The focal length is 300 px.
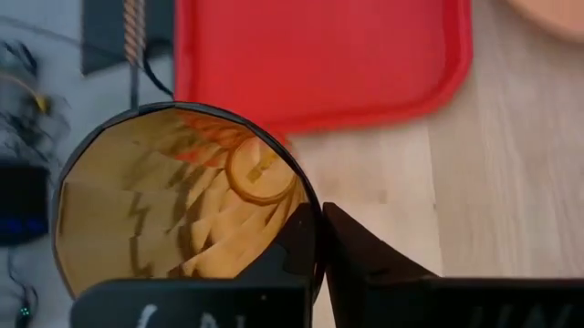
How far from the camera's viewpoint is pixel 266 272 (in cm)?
5.8

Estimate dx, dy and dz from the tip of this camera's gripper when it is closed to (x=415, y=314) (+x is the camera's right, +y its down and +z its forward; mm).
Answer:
(7, 1, -69)

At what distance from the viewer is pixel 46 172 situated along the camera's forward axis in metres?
1.998

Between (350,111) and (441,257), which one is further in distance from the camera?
(350,111)

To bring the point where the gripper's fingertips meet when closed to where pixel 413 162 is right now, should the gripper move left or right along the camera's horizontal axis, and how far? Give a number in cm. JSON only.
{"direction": "right", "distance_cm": 11.2}

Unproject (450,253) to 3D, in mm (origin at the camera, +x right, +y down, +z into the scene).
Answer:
(151, 84, 283)

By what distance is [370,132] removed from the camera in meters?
0.322

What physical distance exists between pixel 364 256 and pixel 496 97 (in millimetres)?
289

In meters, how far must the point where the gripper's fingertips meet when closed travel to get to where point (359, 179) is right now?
0.222

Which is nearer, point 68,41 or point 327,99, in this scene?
point 327,99

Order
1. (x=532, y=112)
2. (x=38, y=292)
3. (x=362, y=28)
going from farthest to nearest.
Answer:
(x=38, y=292), (x=362, y=28), (x=532, y=112)

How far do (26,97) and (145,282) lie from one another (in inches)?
117.56

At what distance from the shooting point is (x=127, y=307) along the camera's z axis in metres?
0.036

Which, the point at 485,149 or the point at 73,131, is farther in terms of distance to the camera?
the point at 73,131

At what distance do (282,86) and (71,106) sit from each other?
87.41 inches

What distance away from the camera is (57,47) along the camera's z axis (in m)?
2.120

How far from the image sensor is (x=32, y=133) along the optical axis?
7.034 ft

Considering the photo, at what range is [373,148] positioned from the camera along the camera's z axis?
12.58 inches

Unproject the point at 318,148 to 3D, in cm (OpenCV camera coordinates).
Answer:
(2.8, -2.1, 34.5)

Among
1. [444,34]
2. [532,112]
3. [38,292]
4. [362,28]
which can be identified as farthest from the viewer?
[38,292]

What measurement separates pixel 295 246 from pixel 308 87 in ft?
1.006

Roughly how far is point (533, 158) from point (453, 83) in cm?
9.7

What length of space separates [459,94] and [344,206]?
6.39 inches

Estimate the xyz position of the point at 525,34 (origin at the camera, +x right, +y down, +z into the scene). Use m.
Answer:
(0.215, -0.124, 0.272)

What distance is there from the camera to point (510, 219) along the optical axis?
10.47 inches

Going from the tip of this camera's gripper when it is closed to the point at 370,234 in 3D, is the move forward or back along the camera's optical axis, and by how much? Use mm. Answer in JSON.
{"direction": "back", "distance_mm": 33}

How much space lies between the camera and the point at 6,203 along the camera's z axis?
179.7 centimetres
